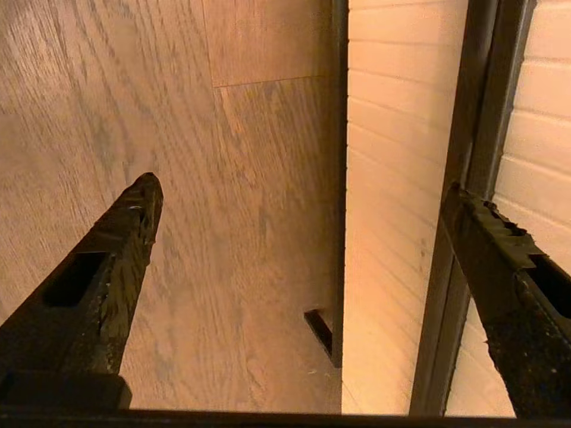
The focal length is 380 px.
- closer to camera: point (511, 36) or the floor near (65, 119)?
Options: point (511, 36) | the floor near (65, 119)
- point (511, 36)
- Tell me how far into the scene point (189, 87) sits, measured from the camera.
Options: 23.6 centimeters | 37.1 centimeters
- 37.1 centimeters
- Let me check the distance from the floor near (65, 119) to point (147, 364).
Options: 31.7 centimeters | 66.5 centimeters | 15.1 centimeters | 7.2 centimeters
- 31.7 centimeters
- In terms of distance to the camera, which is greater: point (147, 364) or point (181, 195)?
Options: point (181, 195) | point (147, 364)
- point (147, 364)
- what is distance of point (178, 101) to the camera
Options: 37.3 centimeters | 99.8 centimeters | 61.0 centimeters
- 37.3 centimeters
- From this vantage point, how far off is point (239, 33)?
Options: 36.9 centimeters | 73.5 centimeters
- 36.9 centimeters
